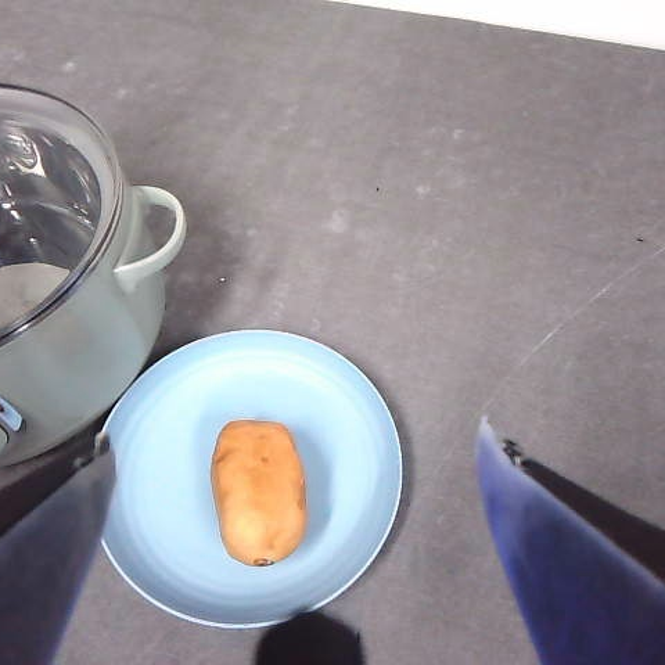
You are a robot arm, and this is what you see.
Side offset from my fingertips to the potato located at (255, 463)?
Left 25 millimeters
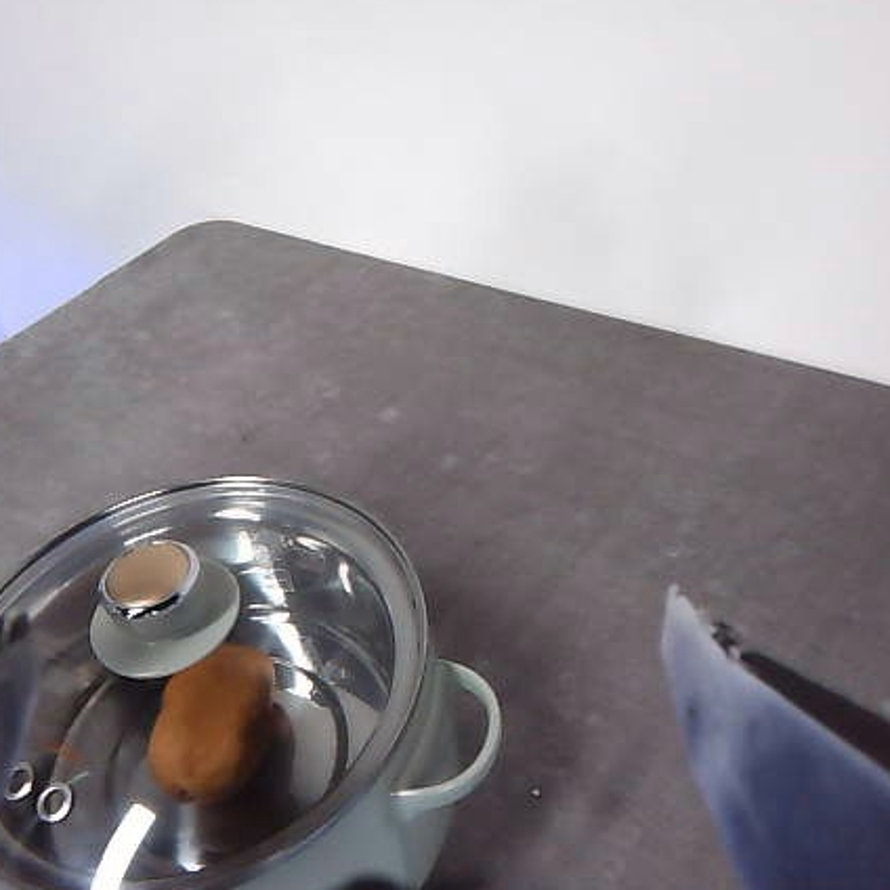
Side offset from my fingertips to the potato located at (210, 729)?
Left 71 millimeters
